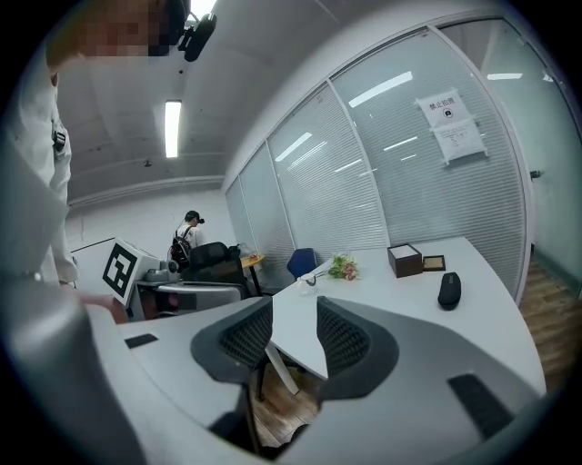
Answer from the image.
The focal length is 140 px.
Prompt: closer one? the spot at pixel (x=223, y=178) / the spot at pixel (x=406, y=197)
Use a full sentence.
Response: Comparing the spot at pixel (x=223, y=178) with the spot at pixel (x=406, y=197), the nearer to the camera is the spot at pixel (x=406, y=197).

Prompt: camera to the spot at pixel (x=251, y=173) distance pls
Use a full sentence.
Response: The estimated depth of the spot at pixel (x=251, y=173) from the camera is 2.21 metres.

Prompt: From where this photo was taken, how far away is the spot at pixel (x=253, y=190)? Use a full sentence.
Response: Looking through the camera, the spot at pixel (x=253, y=190) is about 2.28 metres away.

Prompt: So is the spot at pixel (x=235, y=144) further from the camera than 4.6 metres, would you say?
Response: No.

